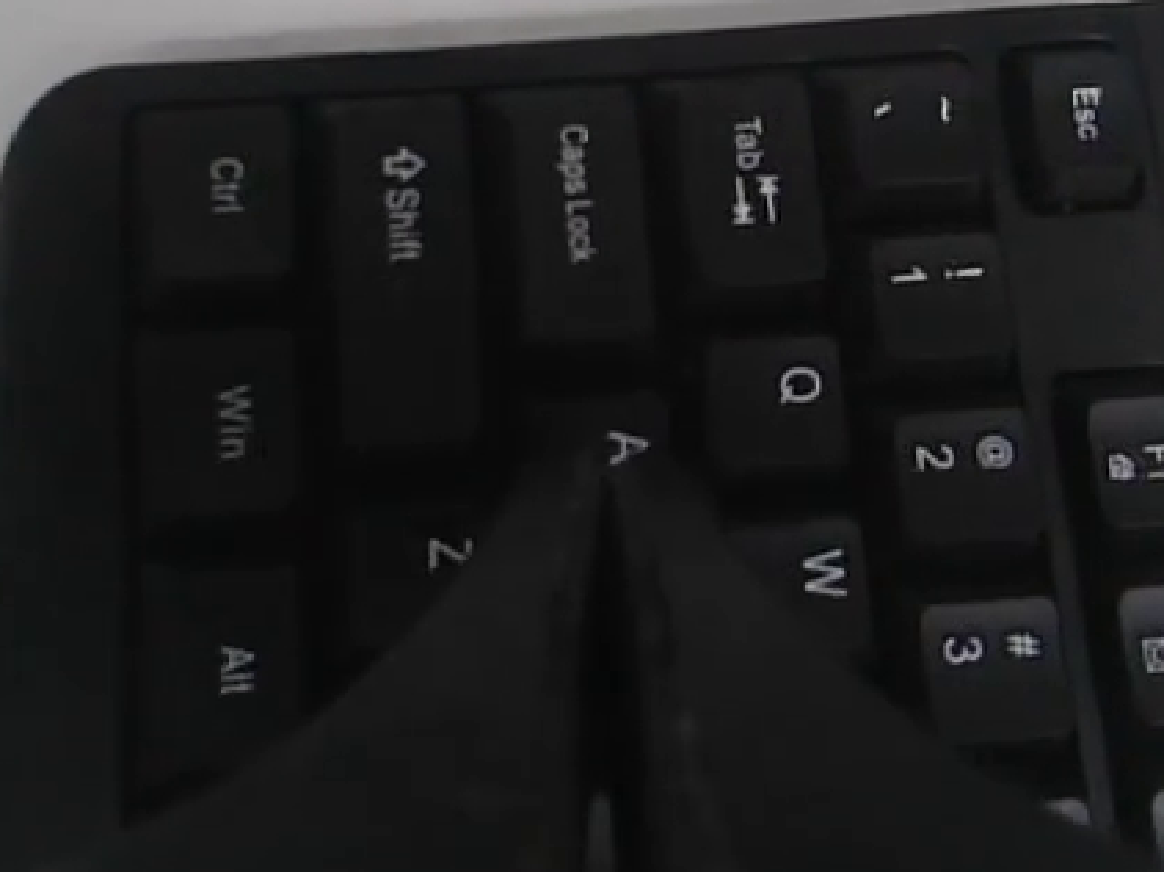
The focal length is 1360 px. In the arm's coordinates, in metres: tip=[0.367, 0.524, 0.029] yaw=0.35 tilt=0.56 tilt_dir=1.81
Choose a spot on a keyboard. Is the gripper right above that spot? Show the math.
Keyboard: pixel (922, 274)
Where the gripper would land: (568, 597)
Gap right in the picture ≈ 0.036 m
Gap up in the picture ≈ 0.035 m
Picture right, in the arm's axes = (cos(yaw), sin(yaw)) = (cos(0.35), sin(0.35)) = (0.939, 0.343)
Picture up, in the arm's axes = (-sin(yaw), cos(yaw)) = (-0.343, 0.939)
Move = gap right × picture right + gap up × picture up = 0.036 × (0.939, 0.343) + 0.035 × (-0.343, 0.939) = (0.022, 0.045) m
New position = tip + move = (0.367, 0.524) + (0.022, 0.045) = (0.389, 0.569) m
Distance to move = √(0.022² + 0.045²) = 0.050 m
Lined up (within 0.02 m)? 0.050 ≥ 0.02, so no
